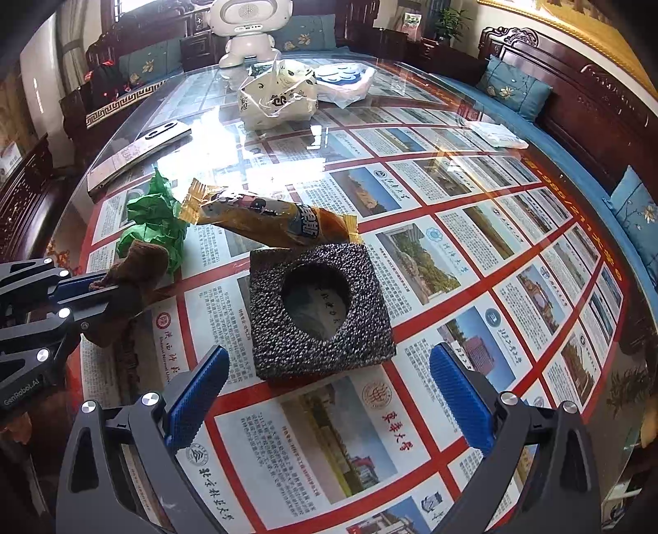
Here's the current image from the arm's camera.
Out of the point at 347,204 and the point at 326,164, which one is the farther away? the point at 326,164
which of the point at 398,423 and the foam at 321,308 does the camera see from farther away the foam at 321,308
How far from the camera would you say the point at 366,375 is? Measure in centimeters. 12.9cm
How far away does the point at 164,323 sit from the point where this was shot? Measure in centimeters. 13.5cm
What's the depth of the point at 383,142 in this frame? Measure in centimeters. 26.6cm
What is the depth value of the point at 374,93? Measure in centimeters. 39.0cm
